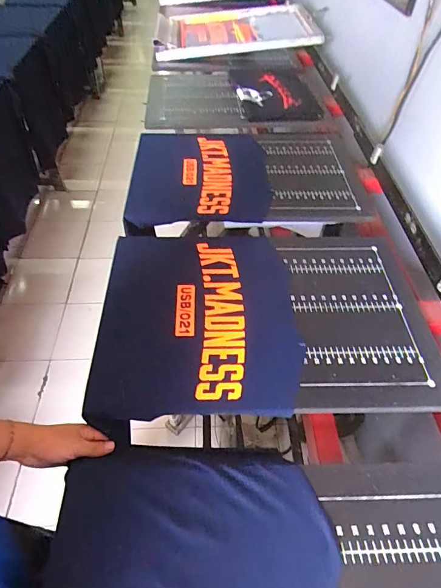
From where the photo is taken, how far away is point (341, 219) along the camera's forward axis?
960mm

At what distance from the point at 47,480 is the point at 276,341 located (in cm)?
59.3

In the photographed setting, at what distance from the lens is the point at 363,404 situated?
62.2 centimetres

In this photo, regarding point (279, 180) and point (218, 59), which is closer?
point (279, 180)

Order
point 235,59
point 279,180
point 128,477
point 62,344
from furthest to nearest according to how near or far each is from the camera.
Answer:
point 62,344, point 235,59, point 279,180, point 128,477

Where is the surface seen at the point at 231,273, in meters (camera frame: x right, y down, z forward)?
(0.023, -0.043, 0.805)

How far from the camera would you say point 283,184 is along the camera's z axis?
108.6 cm

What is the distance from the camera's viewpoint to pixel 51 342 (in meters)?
2.035

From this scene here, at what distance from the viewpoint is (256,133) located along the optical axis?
4.333 feet

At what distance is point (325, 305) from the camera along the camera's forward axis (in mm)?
750

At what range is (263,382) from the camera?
0.632 metres

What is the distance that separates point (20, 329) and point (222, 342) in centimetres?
168.5

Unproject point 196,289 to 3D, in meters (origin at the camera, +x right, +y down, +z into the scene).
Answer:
(-0.047, -0.009, 0.764)

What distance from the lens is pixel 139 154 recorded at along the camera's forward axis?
1.159 m

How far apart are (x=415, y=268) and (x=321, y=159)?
0.414 metres

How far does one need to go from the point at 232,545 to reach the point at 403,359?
16.21 inches

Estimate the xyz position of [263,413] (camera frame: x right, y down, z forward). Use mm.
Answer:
(67, 185, 606)

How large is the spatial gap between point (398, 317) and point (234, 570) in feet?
1.661

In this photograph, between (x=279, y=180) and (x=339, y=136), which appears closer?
(x=279, y=180)

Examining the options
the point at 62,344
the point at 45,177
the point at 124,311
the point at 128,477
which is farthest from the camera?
the point at 45,177

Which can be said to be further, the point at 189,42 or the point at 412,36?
the point at 189,42

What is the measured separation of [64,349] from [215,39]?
1.755 metres

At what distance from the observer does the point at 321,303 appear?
0.753m
